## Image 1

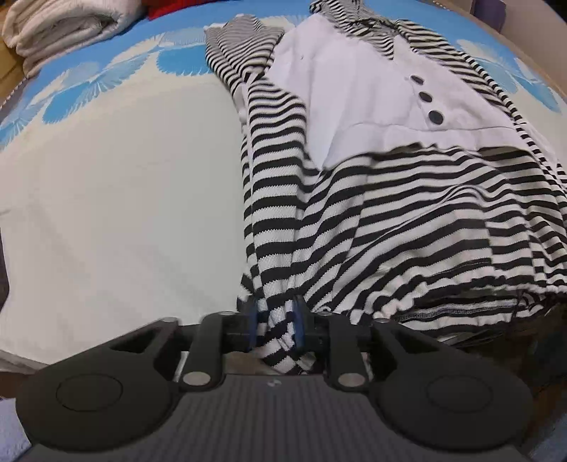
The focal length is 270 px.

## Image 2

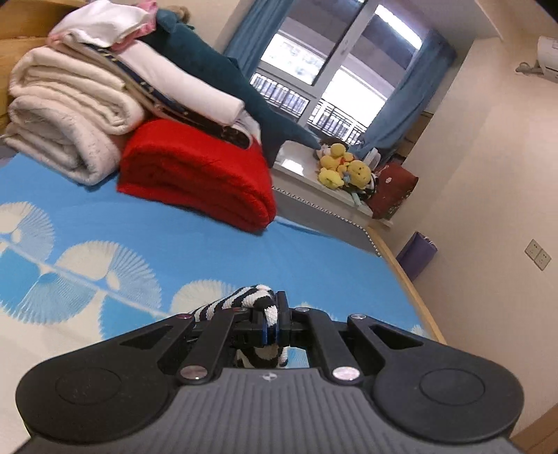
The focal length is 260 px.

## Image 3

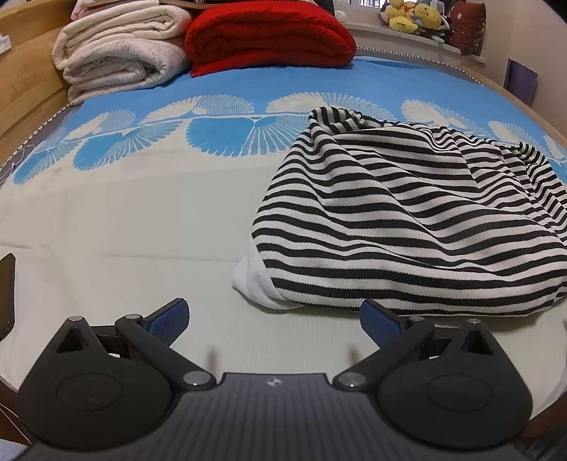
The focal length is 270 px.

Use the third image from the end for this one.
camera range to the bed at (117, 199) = 25.3 cm.
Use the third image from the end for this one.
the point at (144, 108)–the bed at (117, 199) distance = 16.9 cm.
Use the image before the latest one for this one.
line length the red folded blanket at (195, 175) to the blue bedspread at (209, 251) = 24.1 cm.
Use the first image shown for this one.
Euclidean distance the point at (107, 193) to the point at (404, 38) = 54.6 cm.
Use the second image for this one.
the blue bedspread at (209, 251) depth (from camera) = 78.6 cm.
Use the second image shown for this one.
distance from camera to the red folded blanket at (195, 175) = 77.1 cm.
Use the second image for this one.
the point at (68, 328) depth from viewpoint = 37.1 cm.
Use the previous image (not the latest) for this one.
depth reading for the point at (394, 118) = 178.1 cm.
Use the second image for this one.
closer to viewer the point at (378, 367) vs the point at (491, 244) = The point at (378, 367).
